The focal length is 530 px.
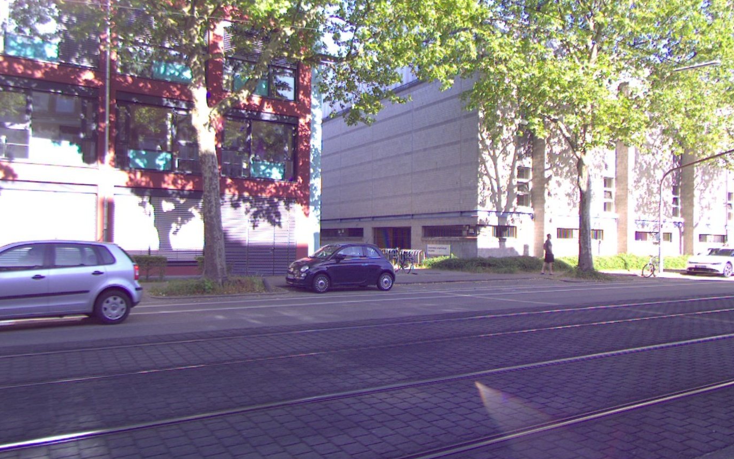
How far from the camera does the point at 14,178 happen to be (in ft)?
54.1

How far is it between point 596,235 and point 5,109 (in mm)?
31442

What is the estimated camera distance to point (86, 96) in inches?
698

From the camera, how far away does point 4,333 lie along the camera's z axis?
784 centimetres

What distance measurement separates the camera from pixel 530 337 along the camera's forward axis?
7.47m

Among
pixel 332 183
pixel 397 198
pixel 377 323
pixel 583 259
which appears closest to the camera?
pixel 377 323

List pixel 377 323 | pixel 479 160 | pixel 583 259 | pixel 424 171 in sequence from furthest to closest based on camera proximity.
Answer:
pixel 424 171, pixel 479 160, pixel 583 259, pixel 377 323

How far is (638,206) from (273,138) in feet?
78.8

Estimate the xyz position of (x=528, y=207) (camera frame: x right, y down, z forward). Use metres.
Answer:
(8.78, -1.15, 29.30)

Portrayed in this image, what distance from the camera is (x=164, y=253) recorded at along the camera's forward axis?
18917 millimetres

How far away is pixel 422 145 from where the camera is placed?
30778 millimetres

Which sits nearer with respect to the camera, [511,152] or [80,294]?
[80,294]

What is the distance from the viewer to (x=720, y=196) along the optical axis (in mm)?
40730

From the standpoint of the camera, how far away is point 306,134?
22012mm

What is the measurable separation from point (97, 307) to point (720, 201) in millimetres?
44596

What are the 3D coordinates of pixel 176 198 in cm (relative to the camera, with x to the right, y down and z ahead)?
(-702, -110, 1922)

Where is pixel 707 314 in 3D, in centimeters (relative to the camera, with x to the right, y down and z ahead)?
(641, 154, 1022)

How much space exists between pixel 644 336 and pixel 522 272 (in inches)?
623

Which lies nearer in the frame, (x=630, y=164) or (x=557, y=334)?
(x=557, y=334)

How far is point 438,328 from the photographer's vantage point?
804cm

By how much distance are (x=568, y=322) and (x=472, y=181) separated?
1884 centimetres

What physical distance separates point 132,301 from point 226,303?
9.99ft

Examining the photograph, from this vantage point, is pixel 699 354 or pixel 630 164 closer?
pixel 699 354
